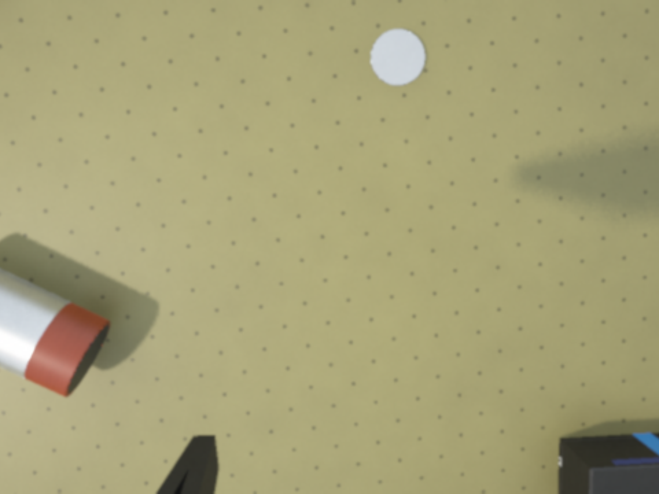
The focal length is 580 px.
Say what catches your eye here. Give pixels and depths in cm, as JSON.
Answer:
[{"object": "battery", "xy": [10, 323], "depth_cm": 21.0}, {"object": "coin", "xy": [397, 56], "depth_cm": 23.6}]

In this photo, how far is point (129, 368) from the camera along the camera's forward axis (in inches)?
9.73

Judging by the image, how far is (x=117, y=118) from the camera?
0.234 metres

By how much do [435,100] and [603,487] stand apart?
0.172 metres

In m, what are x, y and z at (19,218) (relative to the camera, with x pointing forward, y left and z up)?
(0.236, 0.127, 0.011)

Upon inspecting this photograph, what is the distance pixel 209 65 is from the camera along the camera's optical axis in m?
0.233

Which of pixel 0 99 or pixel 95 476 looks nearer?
pixel 0 99

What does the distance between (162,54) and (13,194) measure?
83 mm

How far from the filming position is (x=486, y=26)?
23.9cm

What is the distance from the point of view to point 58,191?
0.236 m

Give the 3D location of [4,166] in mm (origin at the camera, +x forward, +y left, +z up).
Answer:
(233, 131, 32)

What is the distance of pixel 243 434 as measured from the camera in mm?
254

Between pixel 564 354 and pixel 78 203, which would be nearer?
pixel 78 203

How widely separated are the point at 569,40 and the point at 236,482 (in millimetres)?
237

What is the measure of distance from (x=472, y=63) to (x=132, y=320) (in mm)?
178

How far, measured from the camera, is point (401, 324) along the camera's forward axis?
0.253 m

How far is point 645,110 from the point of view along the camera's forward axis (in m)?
0.248
